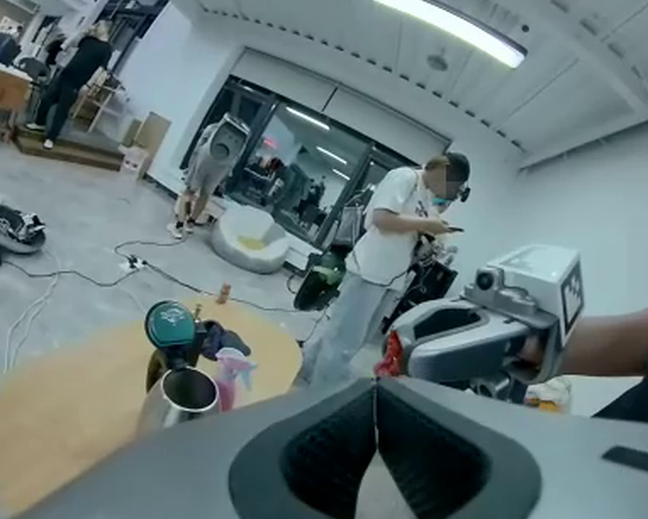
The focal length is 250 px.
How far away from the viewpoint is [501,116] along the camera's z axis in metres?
2.21

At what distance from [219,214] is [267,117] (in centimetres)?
161.1

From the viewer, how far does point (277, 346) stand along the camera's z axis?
954mm

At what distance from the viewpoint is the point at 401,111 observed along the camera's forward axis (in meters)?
2.86

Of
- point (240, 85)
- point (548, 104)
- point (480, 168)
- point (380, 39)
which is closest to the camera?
point (548, 104)

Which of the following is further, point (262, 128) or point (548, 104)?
point (262, 128)

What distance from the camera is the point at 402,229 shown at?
1.12 m

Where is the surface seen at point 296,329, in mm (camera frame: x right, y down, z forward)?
(-230, 556, 2013)

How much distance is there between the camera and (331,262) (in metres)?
1.41

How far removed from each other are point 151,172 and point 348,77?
324.9 centimetres

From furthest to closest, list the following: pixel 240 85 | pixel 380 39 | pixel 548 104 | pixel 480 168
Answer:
pixel 240 85 > pixel 480 168 > pixel 380 39 > pixel 548 104

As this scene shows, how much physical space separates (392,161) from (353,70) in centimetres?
135.1

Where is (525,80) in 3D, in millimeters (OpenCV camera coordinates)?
(1676, -1611, 1519)

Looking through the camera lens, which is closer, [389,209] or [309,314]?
[389,209]

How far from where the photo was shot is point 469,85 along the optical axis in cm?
211.1

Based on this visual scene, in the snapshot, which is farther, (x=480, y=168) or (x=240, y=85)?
(x=240, y=85)

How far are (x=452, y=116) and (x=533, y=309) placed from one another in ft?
11.35

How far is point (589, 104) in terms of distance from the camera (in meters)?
1.19

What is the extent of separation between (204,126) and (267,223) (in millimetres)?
2051

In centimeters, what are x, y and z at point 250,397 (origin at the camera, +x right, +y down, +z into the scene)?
(-21.3, 37.6, 66.0)

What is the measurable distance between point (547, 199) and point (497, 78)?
51.97 inches

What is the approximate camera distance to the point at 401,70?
2.61 meters

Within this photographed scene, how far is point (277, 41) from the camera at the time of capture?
307.7 cm
